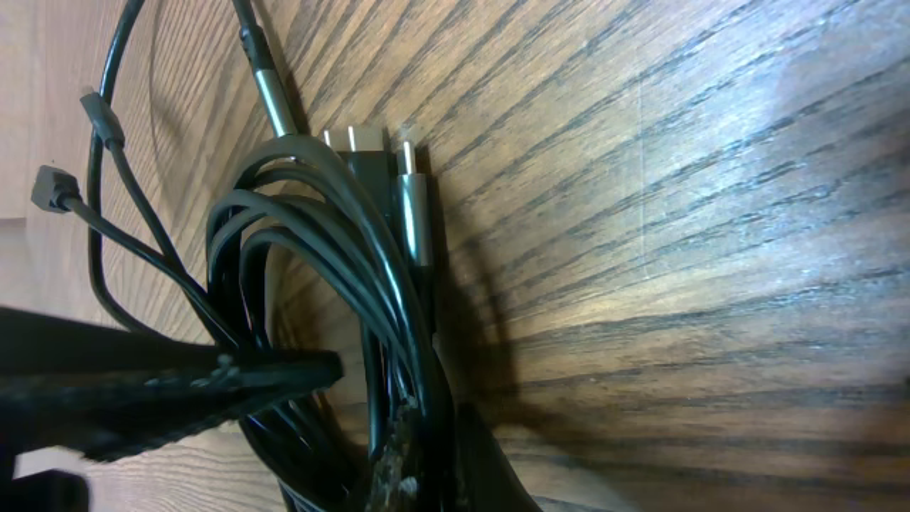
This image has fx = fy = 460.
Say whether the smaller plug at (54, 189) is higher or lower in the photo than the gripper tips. higher
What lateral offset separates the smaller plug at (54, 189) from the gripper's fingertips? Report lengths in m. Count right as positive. -0.16
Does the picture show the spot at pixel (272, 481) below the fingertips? yes
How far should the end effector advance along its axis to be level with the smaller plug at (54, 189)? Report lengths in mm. 108
